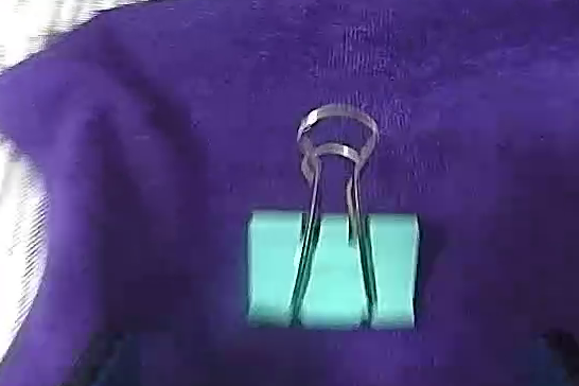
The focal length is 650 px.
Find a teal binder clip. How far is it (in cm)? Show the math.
Position in the image: (317, 267)
Edges: (251, 216), (414, 216)
Apparent size = 414 - 251 = 163 px
Actual size ~ 3.9 cm
Depth = focal length * actual size / apparent size = 650 * 3.9 / 163 = 15.6 cm
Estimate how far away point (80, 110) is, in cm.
15.8
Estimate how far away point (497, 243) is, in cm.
17.7
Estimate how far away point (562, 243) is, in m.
0.18
